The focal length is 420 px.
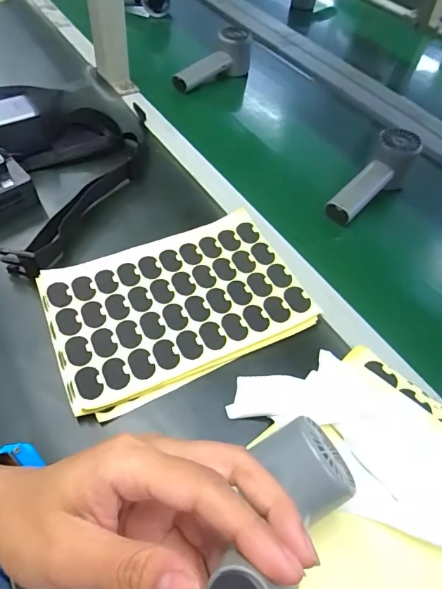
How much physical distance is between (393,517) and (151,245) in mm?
313

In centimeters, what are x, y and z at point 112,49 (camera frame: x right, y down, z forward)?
(-16.0, -36.2, 61.6)

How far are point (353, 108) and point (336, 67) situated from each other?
0.105 metres

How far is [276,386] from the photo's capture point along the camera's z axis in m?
0.342

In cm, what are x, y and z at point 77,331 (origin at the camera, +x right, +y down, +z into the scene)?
(-12.6, 3.2, 36.5)

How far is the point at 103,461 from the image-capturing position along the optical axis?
167 millimetres

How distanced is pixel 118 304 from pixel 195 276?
0.078 metres

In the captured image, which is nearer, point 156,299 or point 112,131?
point 156,299

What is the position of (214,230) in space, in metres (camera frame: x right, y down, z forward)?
(-0.007, -0.068, 0.445)

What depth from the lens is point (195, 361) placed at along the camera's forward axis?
354 millimetres

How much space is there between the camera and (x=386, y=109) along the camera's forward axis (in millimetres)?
703

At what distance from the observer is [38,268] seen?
1.315 ft

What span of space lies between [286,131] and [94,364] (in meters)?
0.592

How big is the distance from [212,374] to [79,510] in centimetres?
20.0

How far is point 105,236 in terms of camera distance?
17.47 inches

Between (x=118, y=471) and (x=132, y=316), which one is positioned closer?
(x=118, y=471)

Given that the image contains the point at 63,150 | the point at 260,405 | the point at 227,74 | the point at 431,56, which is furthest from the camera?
the point at 431,56

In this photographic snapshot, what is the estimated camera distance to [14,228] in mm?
462

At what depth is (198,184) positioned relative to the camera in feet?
1.648

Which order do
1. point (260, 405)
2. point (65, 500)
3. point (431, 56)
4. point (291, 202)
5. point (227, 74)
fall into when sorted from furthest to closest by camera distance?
1. point (431, 56)
2. point (291, 202)
3. point (227, 74)
4. point (260, 405)
5. point (65, 500)

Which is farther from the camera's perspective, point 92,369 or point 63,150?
point 63,150

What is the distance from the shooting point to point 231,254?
16.88 inches

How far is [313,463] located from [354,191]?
13.84 inches
